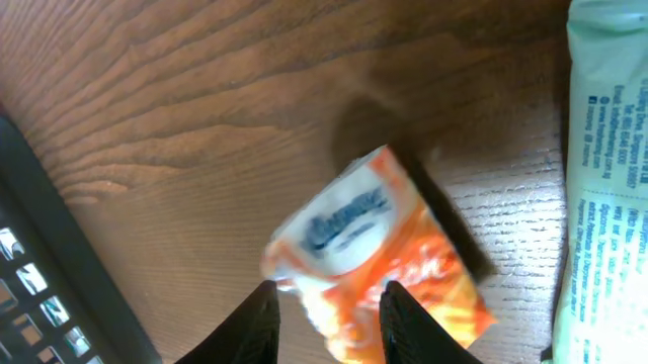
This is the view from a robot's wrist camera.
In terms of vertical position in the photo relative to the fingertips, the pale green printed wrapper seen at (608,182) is further up.
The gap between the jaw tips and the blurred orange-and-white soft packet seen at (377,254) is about 2.4 cm.
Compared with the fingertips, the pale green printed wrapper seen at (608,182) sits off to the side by 6.5 cm to the right.
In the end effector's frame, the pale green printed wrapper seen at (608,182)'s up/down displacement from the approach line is 3.9 cm up.
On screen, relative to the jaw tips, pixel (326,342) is lower.
